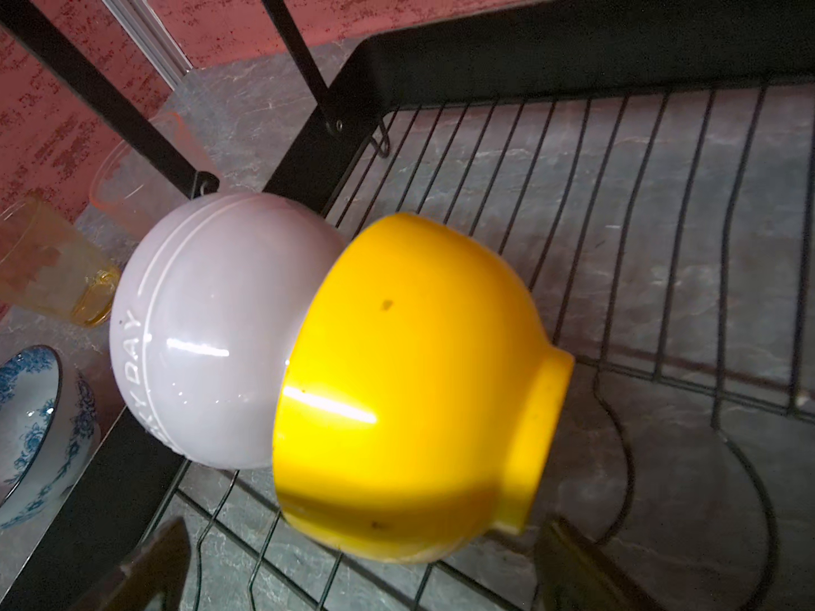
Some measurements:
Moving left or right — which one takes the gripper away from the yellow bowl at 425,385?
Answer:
left
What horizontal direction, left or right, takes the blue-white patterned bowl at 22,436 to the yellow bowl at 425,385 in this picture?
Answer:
right
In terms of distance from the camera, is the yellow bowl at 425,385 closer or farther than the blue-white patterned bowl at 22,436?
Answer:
closer
